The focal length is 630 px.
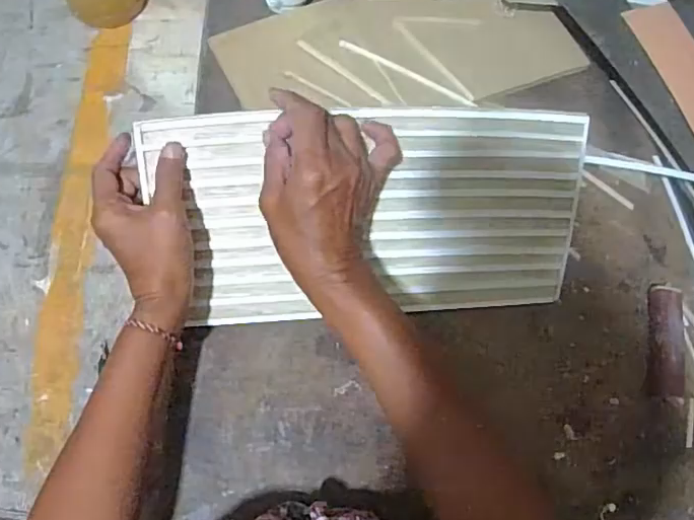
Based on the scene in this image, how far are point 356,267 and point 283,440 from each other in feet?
0.527

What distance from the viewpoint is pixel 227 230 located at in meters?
0.454

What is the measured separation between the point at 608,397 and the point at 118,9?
2.115ft

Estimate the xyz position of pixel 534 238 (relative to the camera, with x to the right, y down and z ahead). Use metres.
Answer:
(0.155, -0.020, 0.498)

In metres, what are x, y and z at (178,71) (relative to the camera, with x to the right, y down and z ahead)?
(-0.172, -0.206, 0.633)

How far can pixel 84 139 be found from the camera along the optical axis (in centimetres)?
59.3

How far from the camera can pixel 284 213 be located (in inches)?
15.04

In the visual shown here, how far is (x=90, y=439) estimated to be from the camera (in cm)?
34.2

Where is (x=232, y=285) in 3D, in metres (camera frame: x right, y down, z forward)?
(-0.087, 0.019, 0.473)

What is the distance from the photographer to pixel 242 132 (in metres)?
0.421

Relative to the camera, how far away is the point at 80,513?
0.315 m

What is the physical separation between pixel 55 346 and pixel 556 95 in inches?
22.25

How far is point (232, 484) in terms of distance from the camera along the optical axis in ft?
1.489

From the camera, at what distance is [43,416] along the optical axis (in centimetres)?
49.5

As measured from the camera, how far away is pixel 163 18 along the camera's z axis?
0.659 meters
